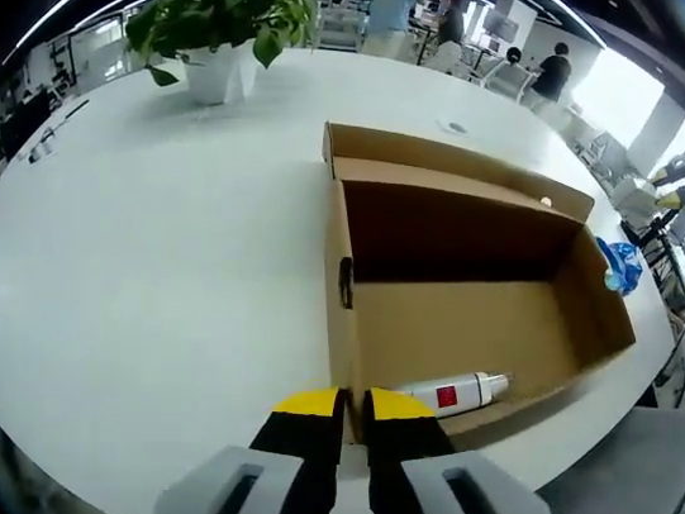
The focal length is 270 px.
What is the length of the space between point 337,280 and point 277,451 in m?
0.10

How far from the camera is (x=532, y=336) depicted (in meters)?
0.22

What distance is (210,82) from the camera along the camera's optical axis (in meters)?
0.36

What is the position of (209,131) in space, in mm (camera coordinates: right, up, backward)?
(-210, 198, -348)

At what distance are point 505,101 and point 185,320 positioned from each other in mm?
1205

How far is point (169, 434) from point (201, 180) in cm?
27.1

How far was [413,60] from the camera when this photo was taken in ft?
7.23

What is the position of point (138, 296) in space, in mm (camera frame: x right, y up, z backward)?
(-188, -34, -191)

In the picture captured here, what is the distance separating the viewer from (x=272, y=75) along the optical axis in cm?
52.3

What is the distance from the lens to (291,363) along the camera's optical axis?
18.5cm

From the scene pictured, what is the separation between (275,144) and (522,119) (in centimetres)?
88.0

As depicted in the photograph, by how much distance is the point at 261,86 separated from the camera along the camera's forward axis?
470 millimetres

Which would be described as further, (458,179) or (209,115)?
(209,115)

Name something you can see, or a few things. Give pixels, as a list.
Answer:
- potted plant (219, 24)

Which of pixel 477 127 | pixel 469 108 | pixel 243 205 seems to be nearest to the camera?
pixel 243 205

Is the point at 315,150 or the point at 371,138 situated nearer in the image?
the point at 371,138

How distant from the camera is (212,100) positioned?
0.40 m

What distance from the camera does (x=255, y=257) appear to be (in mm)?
232
